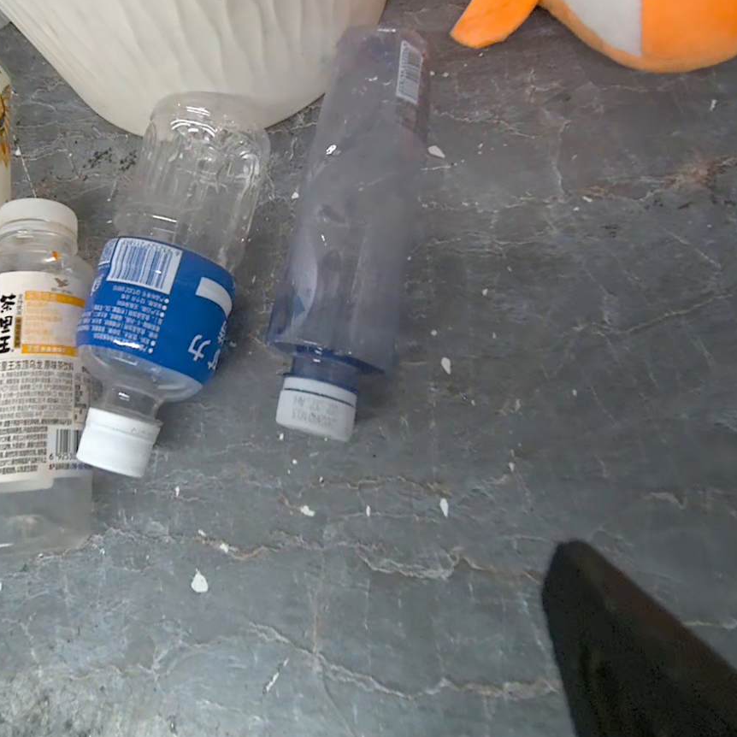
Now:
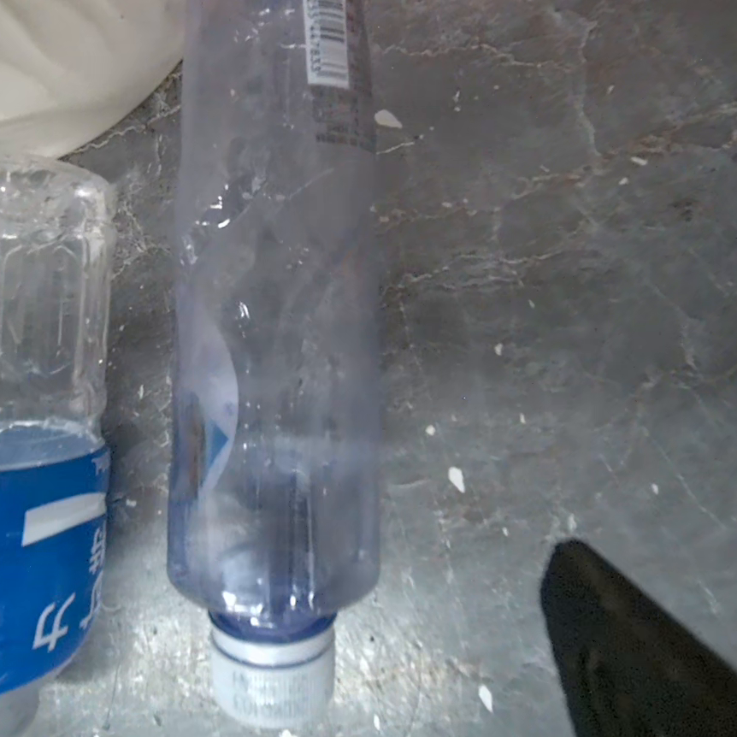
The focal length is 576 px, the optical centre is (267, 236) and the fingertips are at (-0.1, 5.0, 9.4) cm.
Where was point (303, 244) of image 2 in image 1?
[378, 175]
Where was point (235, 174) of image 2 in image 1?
[348, 135]
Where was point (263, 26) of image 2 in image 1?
[377, 68]
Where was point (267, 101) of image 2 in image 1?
[372, 100]
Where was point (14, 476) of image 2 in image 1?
[200, 258]
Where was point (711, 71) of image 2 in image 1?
[637, 157]
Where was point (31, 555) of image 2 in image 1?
[197, 302]
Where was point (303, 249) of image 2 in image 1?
[377, 178]
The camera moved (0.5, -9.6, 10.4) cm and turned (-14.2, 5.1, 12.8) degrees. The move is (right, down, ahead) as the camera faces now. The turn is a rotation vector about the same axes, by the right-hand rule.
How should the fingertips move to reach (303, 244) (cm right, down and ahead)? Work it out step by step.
Match in image 1: (378, 175)
Lens distortion: small
Corrected for the turn = (378, 175) rotated by (14.2, -5.1, -12.8) degrees = (298, 7)
Parallax in y = 7 - 244 = -237 px
Pixels from centre = 7 - 236 = -229 px
Depth = (focal length · move down - pixels from centre · move ahead) / parallax = (576 · (-9.6) - (-229) · 10.4) / (-237) = (-5529.6 - (-2381.6)) / (-237) = -3148 / (-237) = 13.3 cm
Right of the camera = (x - centre x) · depth / focal length = (303 - 267) · 13.3 / 576 = 0.8 cm
Down from the camera = (y - centre y) · depth / focal length = (244 - 236) · 13.3 / 576 = 0.2 cm
From the fingertips = (right, down, depth) - fingertips = (0.8, 0.2, 13.3) - (-0.1, 5.0, 9.4) = (0.9, -4.8, 3.9) cm
If I closed now, would that point be between the fingertips? no
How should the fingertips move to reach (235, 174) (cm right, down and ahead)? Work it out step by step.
Match in image 1: (348, 135)
Lens distortion: small
Corrected for the turn = (348, 135) rotated by (14.2, -5.1, -12.8) degrees = (258, -31)
Parallax in y = -31 - 174 = -205 px
Pixels from centre = -31 - 236 = -267 px
Depth = (focal length · move down - pixels from centre · move ahead) / parallax = (576 · (-9.6) - (-267) · 10.4) / (-205) = (-5529.6 - (-2776.8)) / (-205) = -2752.8 / (-205) = 13.4 cm
Right of the camera = (x - centre x) · depth / focal length = (235 - 267) · 13.4 / 576 = -0.7 cm
Down from the camera = (y - centre y) · depth / focal length = (174 - 236) · 13.4 / 576 = -1.4 cm
From the fingertips = (right, down, depth) - fingertips = (-0.7, -1.4, 13.4) - (-0.1, 5.0, 9.4) = (-0.6, -6.4, 4.0) cm
If I closed now, would that point be between the fingertips? no
